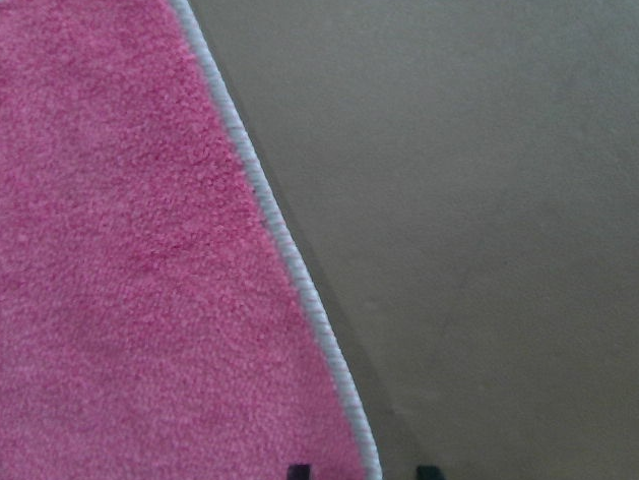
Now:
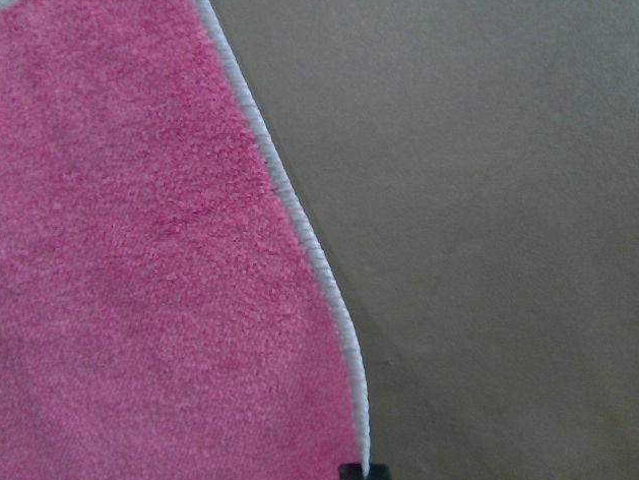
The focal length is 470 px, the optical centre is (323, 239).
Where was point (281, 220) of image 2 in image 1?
[271, 256]
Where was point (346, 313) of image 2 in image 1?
[344, 364]
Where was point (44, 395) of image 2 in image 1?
[6, 449]
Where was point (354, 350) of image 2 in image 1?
[356, 407]
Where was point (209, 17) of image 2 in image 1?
[192, 30]
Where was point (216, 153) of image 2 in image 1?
[199, 180]
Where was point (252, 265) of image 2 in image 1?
[238, 307]
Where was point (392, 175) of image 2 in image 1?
[395, 205]
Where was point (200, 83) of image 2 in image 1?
[182, 103]
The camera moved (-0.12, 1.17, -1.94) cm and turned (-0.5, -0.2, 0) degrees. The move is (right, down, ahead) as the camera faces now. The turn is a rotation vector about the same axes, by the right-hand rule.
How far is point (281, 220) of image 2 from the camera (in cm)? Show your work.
In image 1: (271, 256)
Lens distortion: small
Corrected for the turn = (271, 256) rotated by (0.5, 0.2, 0) degrees = (273, 252)
Disparity in y = 252 - 220 = 32 px
Pixels from centre = 252 - 239 = 13 px
Depth = (focal length × move down - pixels from centre × move ahead) / disparity = (470 × 1.17 - 13 × (-1.94)) / 32 = (549.9 - (-25.22)) / 32 = 575.12 / 32 = 18.0 cm
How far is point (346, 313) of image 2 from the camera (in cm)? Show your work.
In image 1: (344, 364)
Lens distortion: small
Corrected for the turn = (344, 364) rotated by (0.5, 0.2, 0) degrees = (346, 360)
Disparity in y = 360 - 313 = 47 px
Pixels from centre = 360 - 239 = 121 px
Depth = (focal length × move down - pixels from centre × move ahead) / disparity = (470 × 1.17 - 121 × (-1.94)) / 47 = (549.9 - (-234.74)) / 47 = 784.64 / 47 = 16.7 cm
